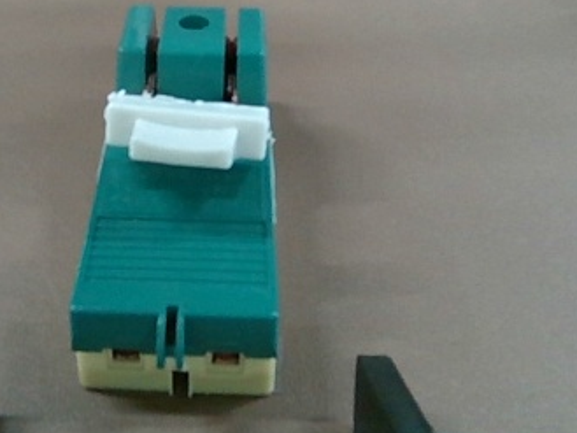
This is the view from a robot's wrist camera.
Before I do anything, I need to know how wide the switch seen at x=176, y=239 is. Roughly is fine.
4 centimetres
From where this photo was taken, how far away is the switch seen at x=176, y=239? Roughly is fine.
15 centimetres
